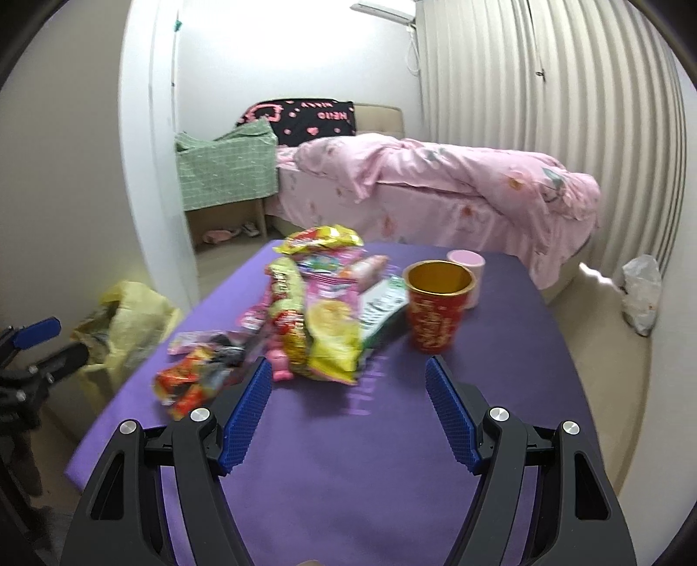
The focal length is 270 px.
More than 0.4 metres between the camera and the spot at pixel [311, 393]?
No.
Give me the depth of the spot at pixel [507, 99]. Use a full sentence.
The scene depth at the spot at pixel [507, 99] is 1.59 metres.
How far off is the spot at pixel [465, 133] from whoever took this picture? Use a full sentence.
The spot at pixel [465, 133] has a depth from the camera of 2.15 metres.
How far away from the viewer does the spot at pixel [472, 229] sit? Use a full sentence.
From the lens, the spot at pixel [472, 229] is about 0.57 metres away.
